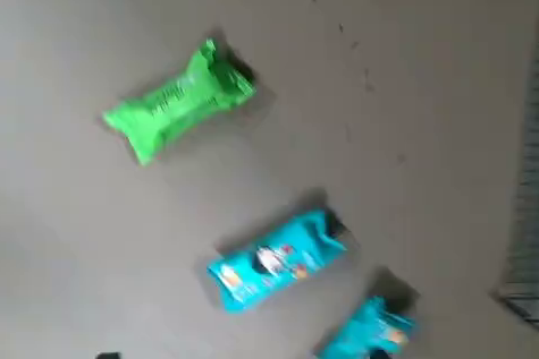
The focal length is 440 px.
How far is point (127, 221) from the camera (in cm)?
44.2
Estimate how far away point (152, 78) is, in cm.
41.3
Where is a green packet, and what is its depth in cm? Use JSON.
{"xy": [213, 86], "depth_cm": 37.8}
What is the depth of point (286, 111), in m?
0.421
